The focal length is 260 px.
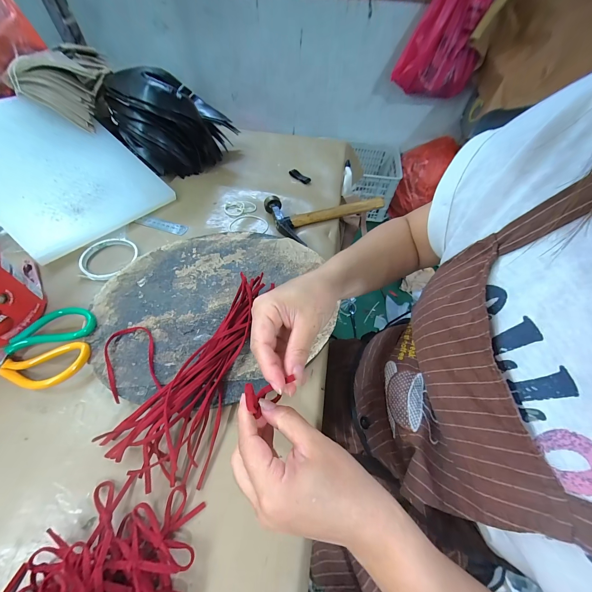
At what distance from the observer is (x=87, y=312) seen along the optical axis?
353 millimetres

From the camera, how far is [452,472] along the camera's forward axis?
23.3 cm

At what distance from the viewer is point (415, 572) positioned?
0.162 m

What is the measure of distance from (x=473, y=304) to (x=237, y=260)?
332 millimetres

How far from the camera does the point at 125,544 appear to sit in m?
0.230

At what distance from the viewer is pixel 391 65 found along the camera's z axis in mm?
1040

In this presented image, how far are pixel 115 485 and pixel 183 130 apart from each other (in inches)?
22.12

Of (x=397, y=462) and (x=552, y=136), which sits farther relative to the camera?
(x=397, y=462)

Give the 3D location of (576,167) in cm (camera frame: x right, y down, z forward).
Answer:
(19.0, -8.7, 17.4)

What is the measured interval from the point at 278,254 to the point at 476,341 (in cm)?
31.3

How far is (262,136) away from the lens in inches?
25.71

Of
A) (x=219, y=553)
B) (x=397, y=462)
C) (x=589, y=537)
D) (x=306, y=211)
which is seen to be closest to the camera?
(x=589, y=537)

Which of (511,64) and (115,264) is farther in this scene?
(511,64)

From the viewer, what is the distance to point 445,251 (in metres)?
0.277

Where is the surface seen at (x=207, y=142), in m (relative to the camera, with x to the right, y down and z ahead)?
(-0.188, -0.323, 0.540)

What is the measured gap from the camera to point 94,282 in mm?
402

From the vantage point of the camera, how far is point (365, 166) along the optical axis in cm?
151.3

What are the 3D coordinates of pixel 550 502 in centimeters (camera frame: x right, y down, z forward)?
(15.1, 12.2, 15.1)

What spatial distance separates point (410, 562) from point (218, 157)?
0.702 m

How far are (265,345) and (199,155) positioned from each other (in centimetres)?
51.0

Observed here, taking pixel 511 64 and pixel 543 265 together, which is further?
pixel 511 64

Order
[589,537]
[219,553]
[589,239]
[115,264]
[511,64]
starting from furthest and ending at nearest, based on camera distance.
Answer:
1. [511,64]
2. [115,264]
3. [219,553]
4. [589,239]
5. [589,537]

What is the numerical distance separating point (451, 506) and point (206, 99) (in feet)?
5.679
